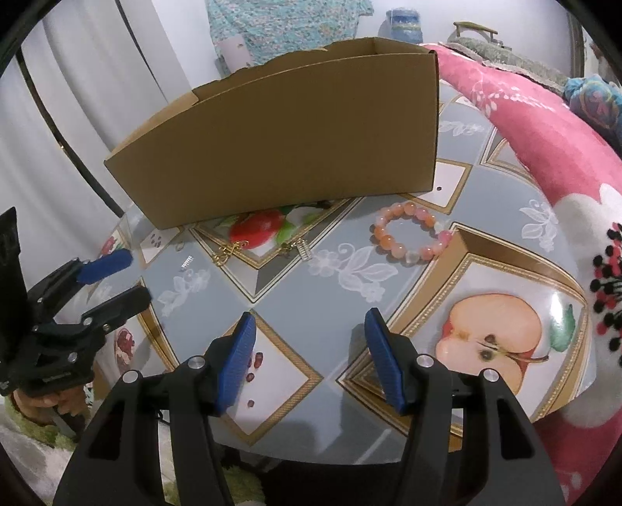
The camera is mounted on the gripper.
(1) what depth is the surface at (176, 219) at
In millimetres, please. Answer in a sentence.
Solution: The surface at (176, 219) has a depth from the camera of 228 mm.
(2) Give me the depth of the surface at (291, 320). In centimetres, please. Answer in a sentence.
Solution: Measured from the camera, the surface at (291, 320) is 14.4 cm away.
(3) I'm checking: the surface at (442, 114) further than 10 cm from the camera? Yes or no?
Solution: yes
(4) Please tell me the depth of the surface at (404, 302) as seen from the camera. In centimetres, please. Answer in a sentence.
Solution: Measured from the camera, the surface at (404, 302) is 13.0 cm away.
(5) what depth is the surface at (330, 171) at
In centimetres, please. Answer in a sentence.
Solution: The range from the camera to the surface at (330, 171) is 16.9 cm.
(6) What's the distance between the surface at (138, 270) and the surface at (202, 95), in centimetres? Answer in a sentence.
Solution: The distance separating the surface at (138, 270) and the surface at (202, 95) is roughly 28.3 cm.
